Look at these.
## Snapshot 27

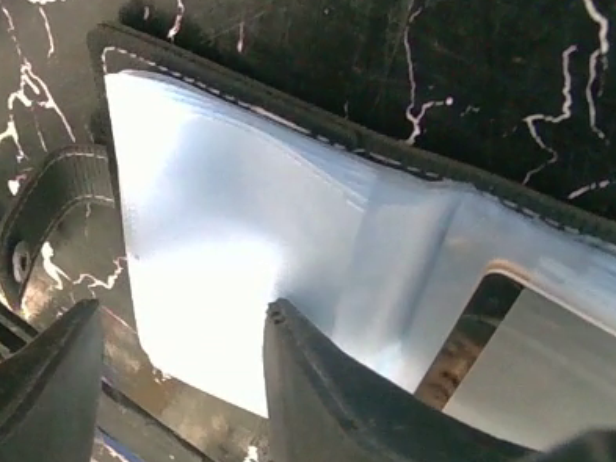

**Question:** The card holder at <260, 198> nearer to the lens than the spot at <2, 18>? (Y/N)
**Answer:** Y

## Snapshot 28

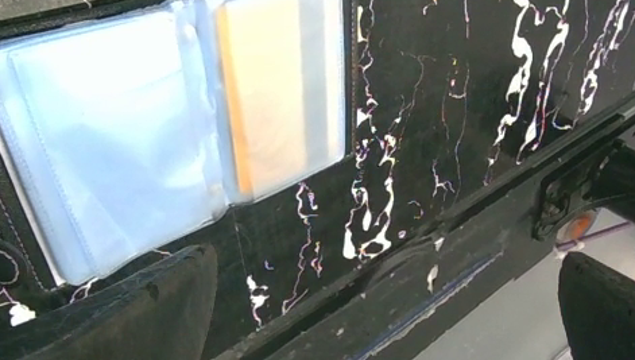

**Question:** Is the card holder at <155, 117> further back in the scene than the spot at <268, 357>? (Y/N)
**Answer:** N

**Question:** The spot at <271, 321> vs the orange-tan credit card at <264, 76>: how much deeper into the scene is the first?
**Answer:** 10.0cm

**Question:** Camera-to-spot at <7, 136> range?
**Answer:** 19.8cm

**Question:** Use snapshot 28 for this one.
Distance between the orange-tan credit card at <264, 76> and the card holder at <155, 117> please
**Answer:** 4.7cm

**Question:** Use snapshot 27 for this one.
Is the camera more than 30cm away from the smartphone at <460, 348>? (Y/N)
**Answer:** N

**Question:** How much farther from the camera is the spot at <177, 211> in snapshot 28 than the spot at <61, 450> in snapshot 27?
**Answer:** 13.5cm

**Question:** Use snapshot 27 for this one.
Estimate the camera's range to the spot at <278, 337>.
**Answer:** 13.3cm

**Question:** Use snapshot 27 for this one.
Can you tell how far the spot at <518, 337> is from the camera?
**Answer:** 11.5cm

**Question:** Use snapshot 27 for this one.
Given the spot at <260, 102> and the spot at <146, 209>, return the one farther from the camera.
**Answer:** the spot at <146, 209>

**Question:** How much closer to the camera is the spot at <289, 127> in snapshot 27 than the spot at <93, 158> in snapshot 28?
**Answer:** 10.1cm

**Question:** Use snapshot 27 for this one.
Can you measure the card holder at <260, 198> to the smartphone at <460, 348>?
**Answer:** 4.4cm

